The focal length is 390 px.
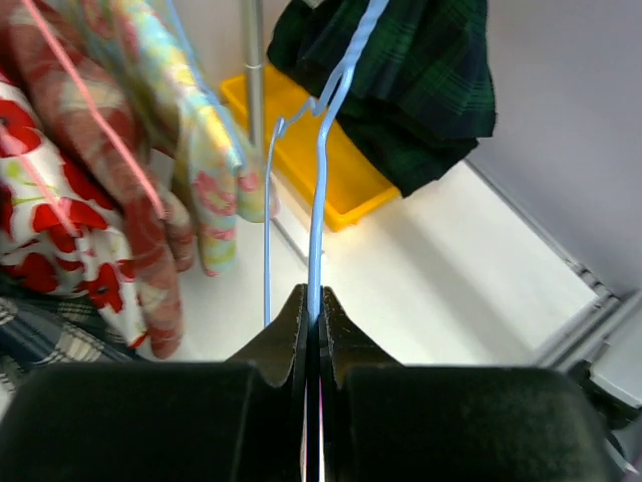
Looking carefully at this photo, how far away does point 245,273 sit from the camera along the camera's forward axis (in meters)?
0.605

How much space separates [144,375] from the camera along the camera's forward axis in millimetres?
34

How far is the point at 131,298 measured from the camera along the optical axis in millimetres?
324

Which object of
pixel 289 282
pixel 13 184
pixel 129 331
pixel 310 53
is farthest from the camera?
pixel 289 282

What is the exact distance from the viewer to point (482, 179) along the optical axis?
80.3 cm

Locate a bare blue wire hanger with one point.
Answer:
[319,201]

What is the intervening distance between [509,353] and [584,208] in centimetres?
34.2

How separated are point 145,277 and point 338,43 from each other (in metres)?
0.357

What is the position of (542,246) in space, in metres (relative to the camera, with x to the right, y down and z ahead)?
(0.408, 0.003, 0.720)

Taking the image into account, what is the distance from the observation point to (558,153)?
0.726 meters

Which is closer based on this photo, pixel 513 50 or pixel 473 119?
pixel 473 119

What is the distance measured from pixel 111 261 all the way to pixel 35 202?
0.065 metres

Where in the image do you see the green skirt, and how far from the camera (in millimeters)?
(401, 90), 507 millimeters

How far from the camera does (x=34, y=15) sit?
333mm

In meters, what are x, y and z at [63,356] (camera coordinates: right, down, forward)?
(-0.196, 0.085, 0.293)

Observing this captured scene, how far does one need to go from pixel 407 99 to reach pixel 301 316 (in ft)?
1.548

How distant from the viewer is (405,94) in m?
0.511

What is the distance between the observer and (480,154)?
86.3 centimetres

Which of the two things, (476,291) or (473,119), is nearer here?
(473,119)
